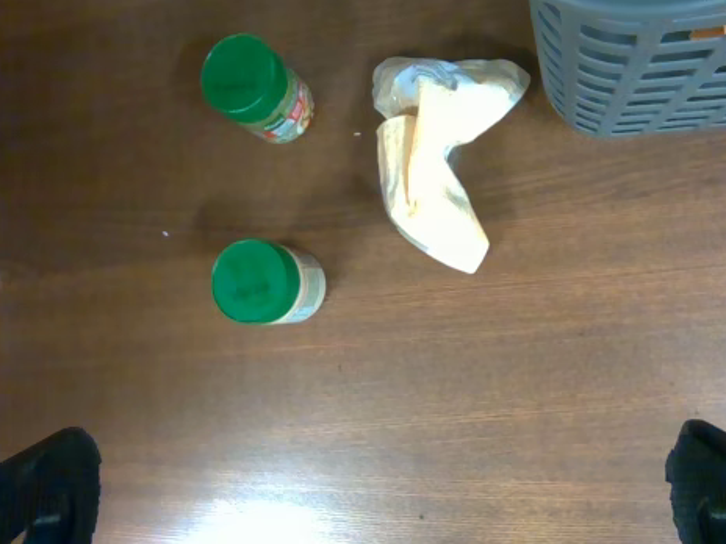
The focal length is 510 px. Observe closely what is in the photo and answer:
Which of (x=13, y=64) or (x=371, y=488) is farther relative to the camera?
(x=13, y=64)

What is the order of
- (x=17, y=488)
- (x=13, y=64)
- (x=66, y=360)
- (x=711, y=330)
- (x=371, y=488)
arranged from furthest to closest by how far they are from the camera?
(x=13, y=64) → (x=66, y=360) → (x=371, y=488) → (x=711, y=330) → (x=17, y=488)

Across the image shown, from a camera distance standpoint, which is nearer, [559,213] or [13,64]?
[559,213]

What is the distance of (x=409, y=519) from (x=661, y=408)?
8.93 inches

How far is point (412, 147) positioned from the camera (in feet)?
1.25

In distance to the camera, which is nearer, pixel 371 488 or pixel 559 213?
pixel 559 213

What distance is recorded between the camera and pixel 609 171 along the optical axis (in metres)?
0.40

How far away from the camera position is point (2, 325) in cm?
59.0

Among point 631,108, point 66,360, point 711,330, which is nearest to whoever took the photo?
point 631,108

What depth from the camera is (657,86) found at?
26.0 cm

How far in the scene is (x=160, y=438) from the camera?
20.26 inches

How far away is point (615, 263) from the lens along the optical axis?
39.2cm

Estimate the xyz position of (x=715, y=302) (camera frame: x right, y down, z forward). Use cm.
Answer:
(27.3, 2.4, 36.5)

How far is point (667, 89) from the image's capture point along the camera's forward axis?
0.870ft

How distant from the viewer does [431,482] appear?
1.398ft

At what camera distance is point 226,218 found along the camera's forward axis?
510mm

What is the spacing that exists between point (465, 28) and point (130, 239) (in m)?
0.39

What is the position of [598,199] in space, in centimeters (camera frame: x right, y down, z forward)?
(19.3, -6.0, 40.0)

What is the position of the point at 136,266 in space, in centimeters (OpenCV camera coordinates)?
(-22.8, -0.5, 54.0)

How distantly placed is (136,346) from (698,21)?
526 mm

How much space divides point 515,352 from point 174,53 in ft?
1.49

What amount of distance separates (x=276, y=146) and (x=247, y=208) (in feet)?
0.22

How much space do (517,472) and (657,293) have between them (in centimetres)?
18.5
